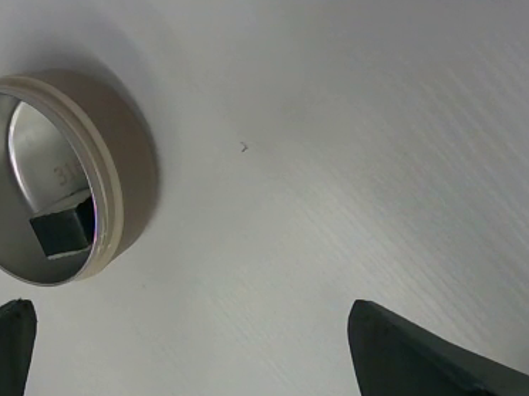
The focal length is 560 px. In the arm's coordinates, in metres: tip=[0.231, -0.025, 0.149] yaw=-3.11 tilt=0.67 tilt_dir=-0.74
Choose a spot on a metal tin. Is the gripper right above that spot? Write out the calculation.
Metal tin: pixel (40, 142)
Where the gripper would land: (340, 172)
Gap right in the picture ≈ -0.183 m
Gap up in the picture ≈ -0.007 m (as if seen from straight overhead; perspective puts the point's pixel above the landing spot)
Picture right, in the arm's axes = (cos(yaw), sin(yaw)) = (cos(-3.11), sin(-3.11)) = (-1.000, -0.032)
Picture up, in the arm's axes = (-sin(yaw), cos(yaw)) = (0.032, -1.000)
Move = gap right × picture right + gap up × picture up = -0.183 × (-1.000, -0.032) + (-0.007) × (0.032, -1.000) = (0.183, 0.013) m
Target = tip + move = (0.231, -0.025) + (0.183, 0.013) = (0.414, -0.012) m
Distance to move = √(0.183² + 0.013²) = 0.183 m
Lined up (within 0.02 m)? 0.183 ≥ 0.02, so no
